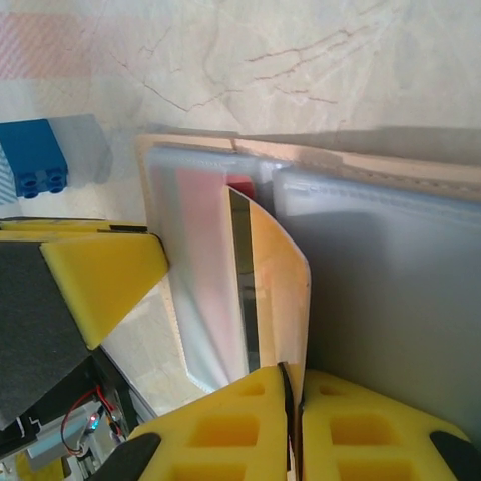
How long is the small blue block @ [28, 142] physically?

4.7 cm

